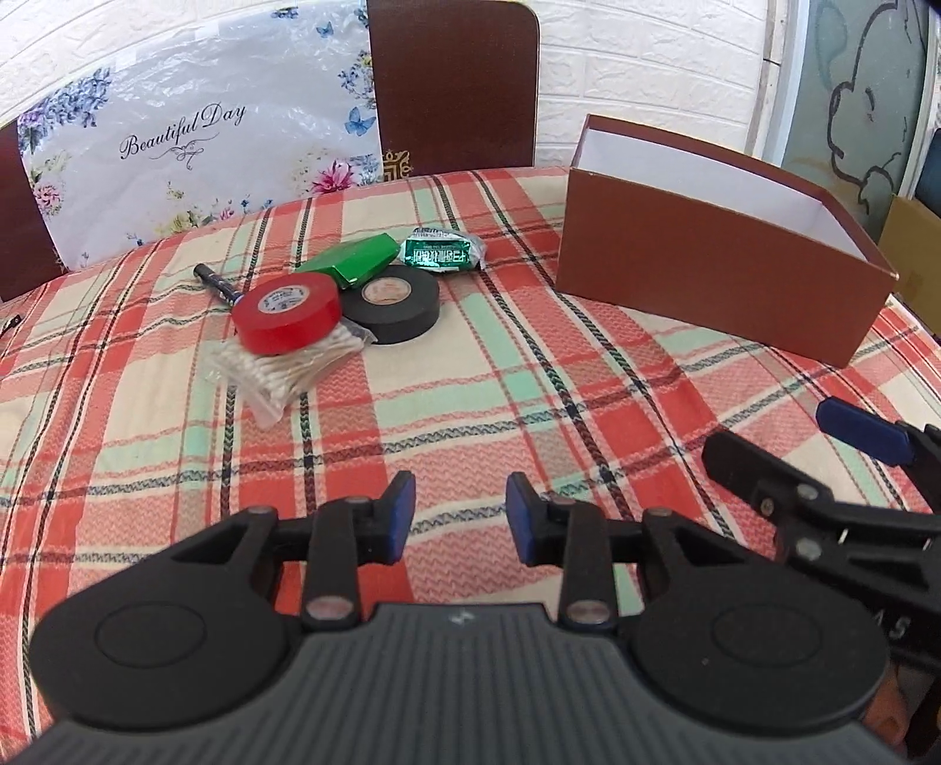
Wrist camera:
[request] Locate the black tape roll with one point.
[reply] (x=390, y=303)
[request] Where in the image can you see a dark pen?
[reply] (x=216, y=281)
[request] At which pixel can you see a green box, and how far away, in inches?
[reply] (x=347, y=262), 11.6 inches
[request] Find a green foil packet and give the pixel.
[reply] (x=443, y=250)
